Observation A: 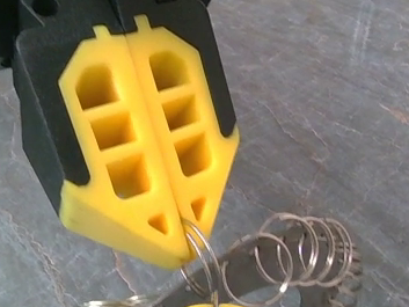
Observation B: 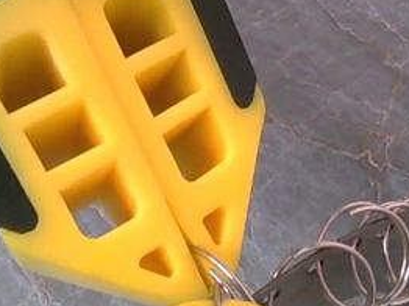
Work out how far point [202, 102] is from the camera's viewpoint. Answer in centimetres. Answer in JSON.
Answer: {"result_cm": 10.7}
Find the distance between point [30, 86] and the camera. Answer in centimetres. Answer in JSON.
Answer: {"result_cm": 10.4}
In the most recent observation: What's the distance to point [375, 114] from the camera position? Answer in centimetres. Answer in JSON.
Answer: {"result_cm": 32.4}
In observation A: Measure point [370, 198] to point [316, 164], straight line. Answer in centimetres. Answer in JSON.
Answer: {"result_cm": 5.3}
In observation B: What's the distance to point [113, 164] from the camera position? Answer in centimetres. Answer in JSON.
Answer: {"result_cm": 10.1}
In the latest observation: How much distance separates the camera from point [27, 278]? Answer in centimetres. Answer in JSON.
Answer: {"result_cm": 30.5}
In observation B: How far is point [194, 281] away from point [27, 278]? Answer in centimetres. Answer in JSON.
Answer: {"result_cm": 21.9}
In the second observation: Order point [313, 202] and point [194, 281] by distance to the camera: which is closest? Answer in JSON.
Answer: {"result": "point [194, 281]"}
